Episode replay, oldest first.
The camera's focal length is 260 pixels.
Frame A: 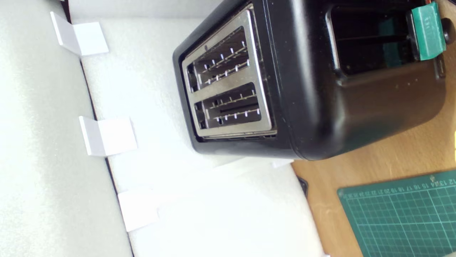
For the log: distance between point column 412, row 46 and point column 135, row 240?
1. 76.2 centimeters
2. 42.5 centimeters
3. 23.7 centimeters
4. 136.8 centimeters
2.
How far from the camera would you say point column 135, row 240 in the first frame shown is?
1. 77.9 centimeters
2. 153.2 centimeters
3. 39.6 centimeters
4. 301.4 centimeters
3.
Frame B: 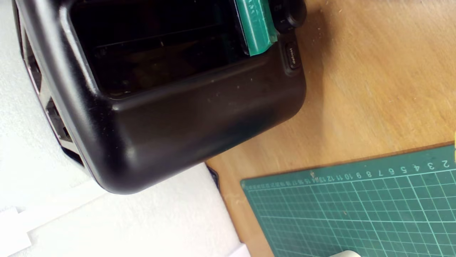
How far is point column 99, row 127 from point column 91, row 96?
1.9 centimeters
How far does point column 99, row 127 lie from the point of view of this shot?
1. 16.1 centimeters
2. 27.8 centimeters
1.
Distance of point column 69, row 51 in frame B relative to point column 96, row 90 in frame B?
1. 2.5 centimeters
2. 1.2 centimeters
1.
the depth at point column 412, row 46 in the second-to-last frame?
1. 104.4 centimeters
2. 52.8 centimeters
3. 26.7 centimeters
3.
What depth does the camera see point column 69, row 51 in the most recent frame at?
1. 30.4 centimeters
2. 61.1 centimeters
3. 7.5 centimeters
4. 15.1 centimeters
4.
